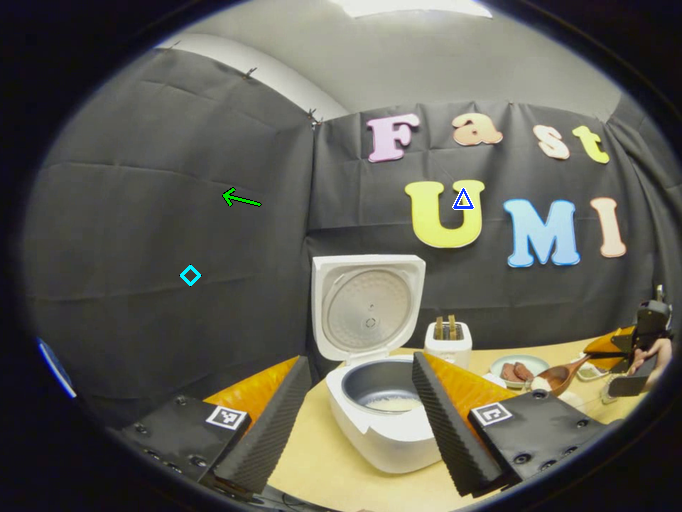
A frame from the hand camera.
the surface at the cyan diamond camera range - 66 cm.
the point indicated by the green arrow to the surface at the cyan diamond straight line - 37 cm.
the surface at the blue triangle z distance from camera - 85 cm.
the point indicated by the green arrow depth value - 79 cm.
